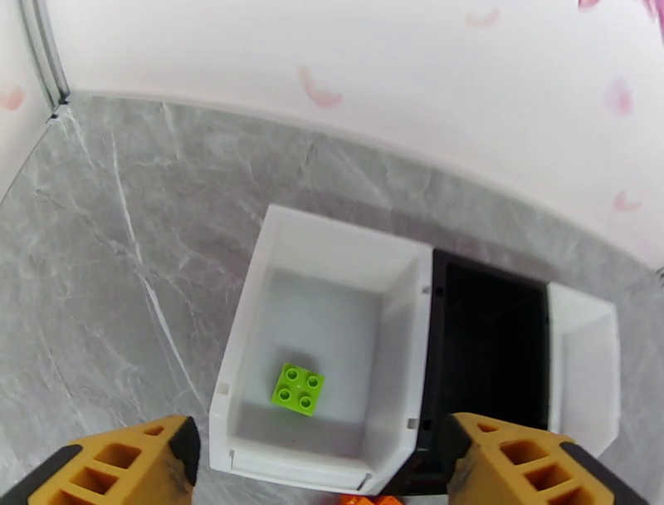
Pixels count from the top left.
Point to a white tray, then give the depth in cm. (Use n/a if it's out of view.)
(332, 332), 28.6 cm
